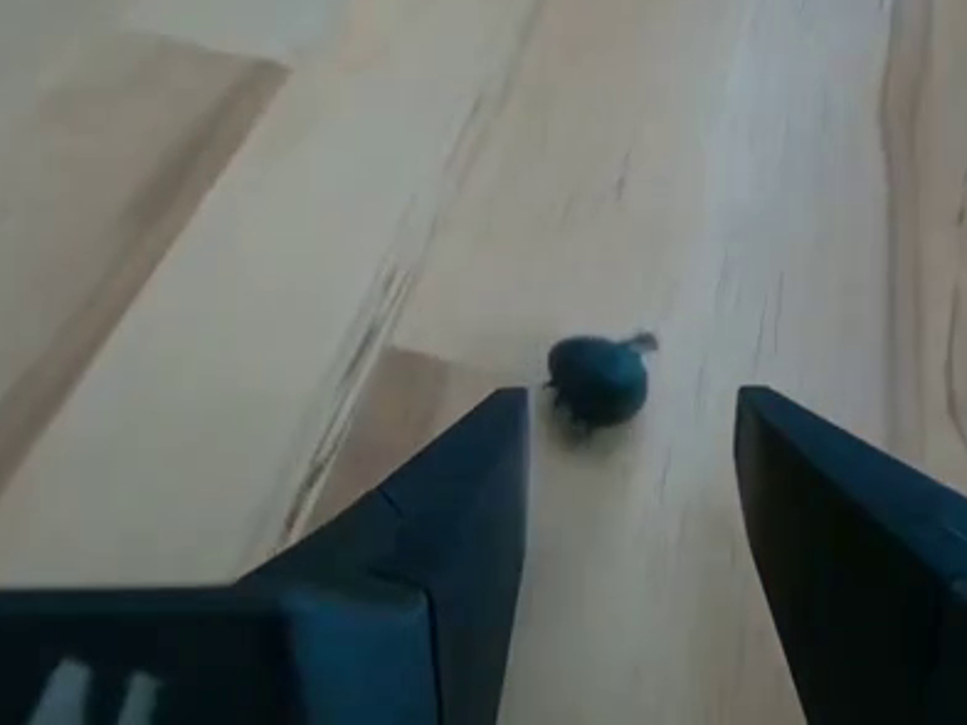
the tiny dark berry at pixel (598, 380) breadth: 0.015 metres
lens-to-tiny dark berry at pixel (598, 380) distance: 0.120 metres
